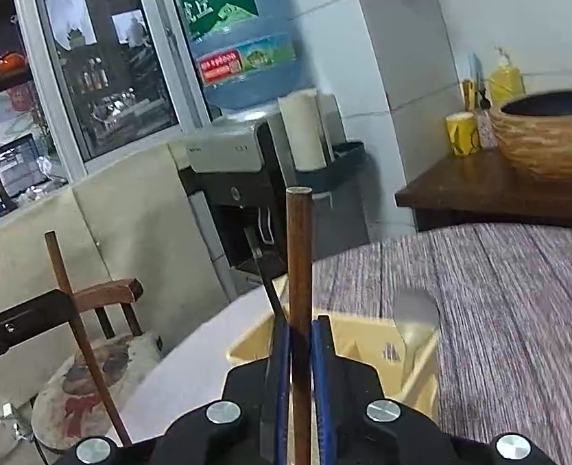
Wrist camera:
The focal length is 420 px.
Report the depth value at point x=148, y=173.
Roughly 1080 mm.
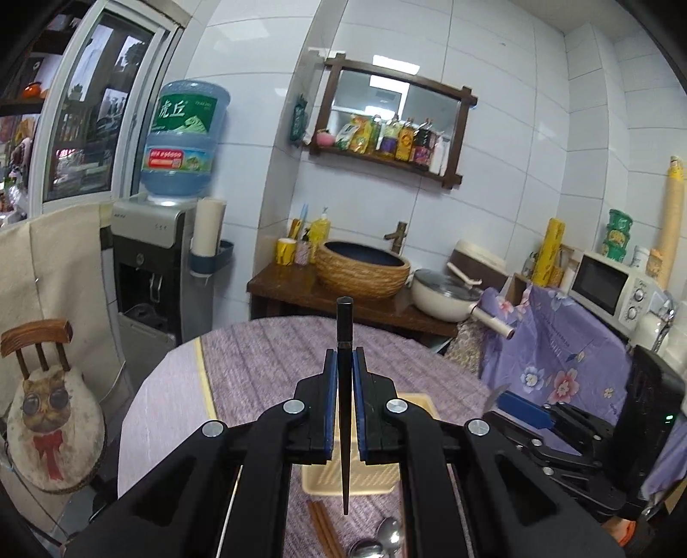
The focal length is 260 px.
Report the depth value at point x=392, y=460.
Roughly 65 mm.
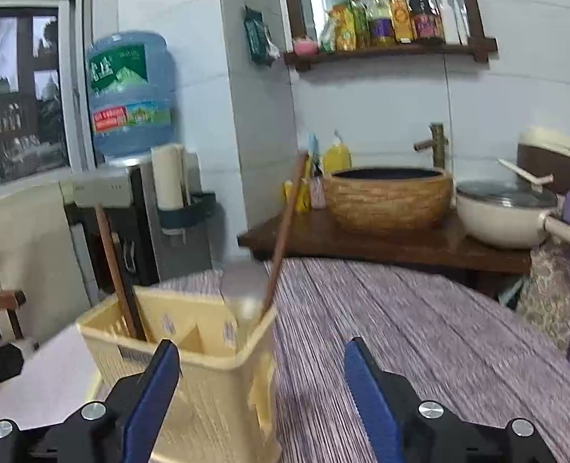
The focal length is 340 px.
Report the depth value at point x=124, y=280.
Roughly 257 mm.
